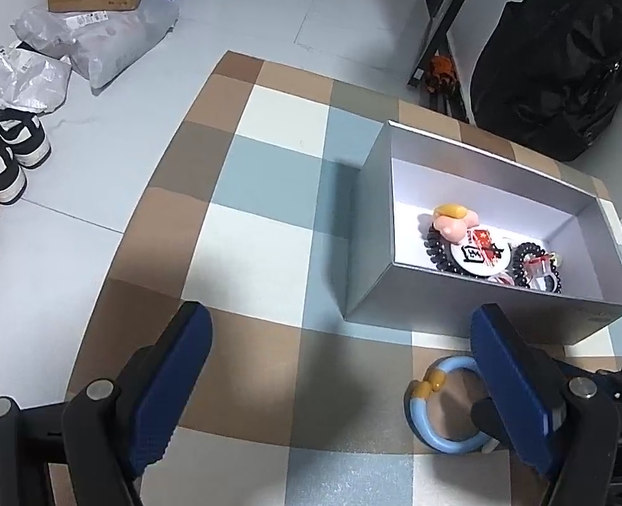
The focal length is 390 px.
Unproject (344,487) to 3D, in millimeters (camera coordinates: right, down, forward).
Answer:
(14, 112, 161)

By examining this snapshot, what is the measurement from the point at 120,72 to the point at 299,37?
0.585 meters

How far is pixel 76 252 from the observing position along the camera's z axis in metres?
0.603

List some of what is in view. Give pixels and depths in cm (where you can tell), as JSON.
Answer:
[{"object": "black bag", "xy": [574, 44], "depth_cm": 37.5}, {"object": "box", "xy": [367, 232]}, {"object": "blue bracelet", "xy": [419, 417]}]

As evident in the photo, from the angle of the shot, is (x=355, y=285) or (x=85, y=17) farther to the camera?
(x=85, y=17)

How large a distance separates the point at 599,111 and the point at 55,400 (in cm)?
91.8

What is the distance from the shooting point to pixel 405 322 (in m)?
0.204

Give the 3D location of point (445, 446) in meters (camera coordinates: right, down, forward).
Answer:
(0.065, 0.100, 0.173)

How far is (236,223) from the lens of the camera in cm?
22.1

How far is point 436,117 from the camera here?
33.5cm

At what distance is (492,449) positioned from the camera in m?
0.181

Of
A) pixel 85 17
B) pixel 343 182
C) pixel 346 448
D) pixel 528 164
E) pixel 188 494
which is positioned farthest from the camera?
pixel 85 17

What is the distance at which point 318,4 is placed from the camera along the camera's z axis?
4.228ft

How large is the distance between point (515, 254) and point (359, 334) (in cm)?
13.2

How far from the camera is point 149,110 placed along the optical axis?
80.2 centimetres

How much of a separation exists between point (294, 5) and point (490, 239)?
4.433 ft

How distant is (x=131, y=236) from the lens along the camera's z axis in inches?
7.80

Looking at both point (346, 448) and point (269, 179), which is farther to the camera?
point (269, 179)
